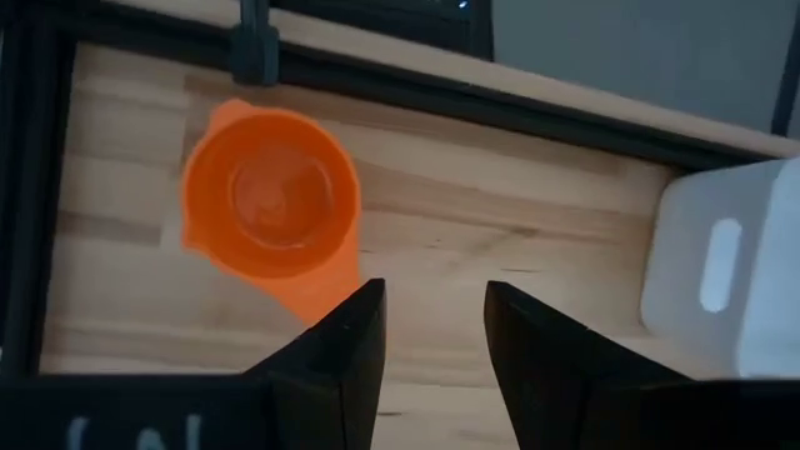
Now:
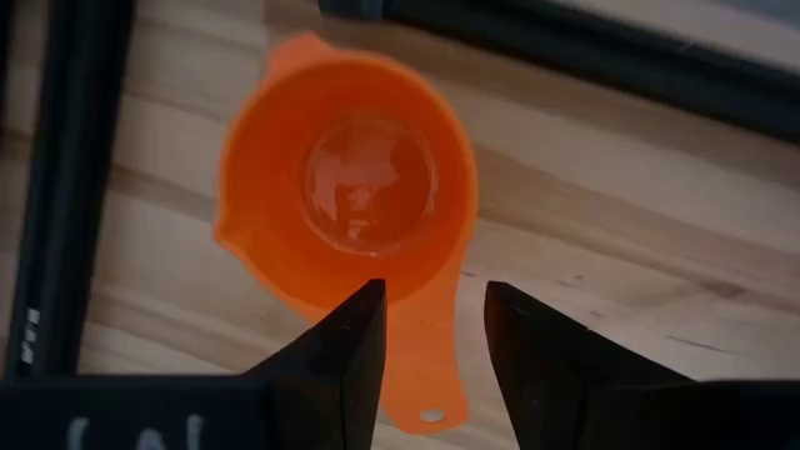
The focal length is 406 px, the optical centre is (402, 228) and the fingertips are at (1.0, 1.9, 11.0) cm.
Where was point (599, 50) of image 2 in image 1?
[420, 93]
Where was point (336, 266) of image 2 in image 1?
[267, 259]
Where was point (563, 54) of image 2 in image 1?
[399, 97]
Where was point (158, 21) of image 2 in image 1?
[91, 93]
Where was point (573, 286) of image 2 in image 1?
[437, 247]
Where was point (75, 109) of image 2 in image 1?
[29, 170]
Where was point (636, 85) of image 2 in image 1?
[446, 112]
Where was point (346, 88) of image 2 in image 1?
[262, 132]
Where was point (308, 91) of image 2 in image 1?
[235, 137]
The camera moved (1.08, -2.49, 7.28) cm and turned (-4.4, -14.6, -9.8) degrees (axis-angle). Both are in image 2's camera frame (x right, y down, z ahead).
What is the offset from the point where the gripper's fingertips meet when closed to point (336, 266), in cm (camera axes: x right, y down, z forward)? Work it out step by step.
Match in image 1: (267, 259)
Lens distortion: small
With the camera's turn undone = (267, 259) rotated by (4.4, 14.6, 9.8) degrees = (374, 213)
Disparity in y = 213 − 266 = -53 px
Pixels from centre = 213 − 228 = -15 px
Depth = (focal length × move down − pixels from centre × move ahead) ÷ disparity = (406 × (-2.49) − (-15) × 7.28) ÷ (-53) = (-1010.94 − (-109.2)) ÷ (-53) = -901.74 ÷ (-53) = 17.0 cm
Right of the camera = (x − centre x) × depth ÷ focal length = (336 − 402) × 17.0 ÷ 406 = -2.8 cm
Down from the camera = (y − centre y) × depth ÷ focal length = (266 − 228) × 17.0 ÷ 406 = 1.6 cm
From the fingertips = (right, down, depth) − fingertips = (-2.8, 1.6, 17.0) − (1.0, 1.9, 11.0) = (-3.8, -0.3, 6.0) cm
Would the fingertips close on that exact spot? no
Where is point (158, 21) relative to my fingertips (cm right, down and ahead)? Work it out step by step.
Match in image 1: (91, 93)
Lens distortion: small
With the camera's turn undone = (91, 93) rotated by (4.4, 14.6, 9.8) degrees = (250, 41)
Disparity in x = 250 − 158 = 92 px
Pixels from centre = 250 − 402 = -152 px
Depth = (focal length × move right − pixels from centre × move ahead) ÷ disparity = (406 × 1.08 − (-152) × 7.28) ÷ 92 = (438.48 − (-1106.56)) ÷ 92 = 1545.04 ÷ 92 = 16.8 cm
Right of the camera ≈ -10.3 cm
Down from the camera ≈ -8.7 cm
From the fingertips = (right, down, depth) − fingertips = (-10.3, -8.7, 16.8) − (1.0, 1.9, 11.0) = (-11.3, -10.6, 5.8) cm
Would the fingertips close on that exact spot? no
